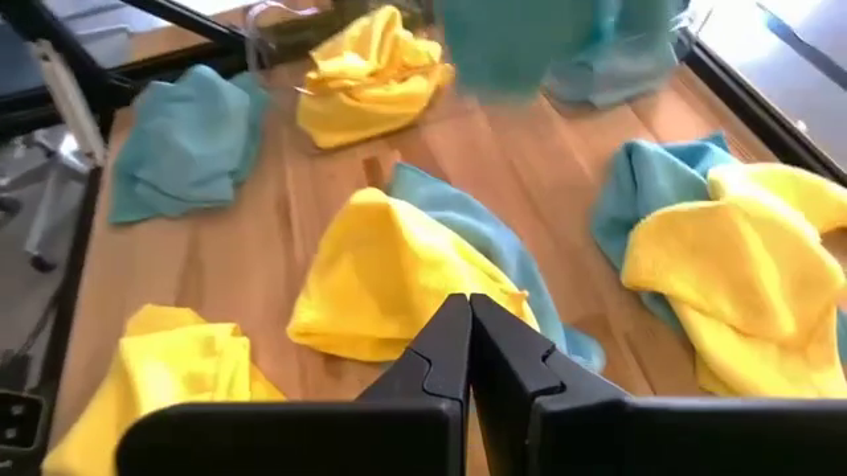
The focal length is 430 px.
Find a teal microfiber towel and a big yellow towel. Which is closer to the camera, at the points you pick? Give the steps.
Teal microfiber towel: pixel (416, 187), depth ≈ 42.1 cm
Big yellow towel: pixel (728, 253), depth ≈ 31.7 cm
Compare the depths: 31.7 < 42.1
Answer: big yellow towel
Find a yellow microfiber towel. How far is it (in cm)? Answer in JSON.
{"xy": [392, 263], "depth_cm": 35.3}
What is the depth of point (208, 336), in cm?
36.6
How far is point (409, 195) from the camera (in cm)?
41.6
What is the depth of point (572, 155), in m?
0.46
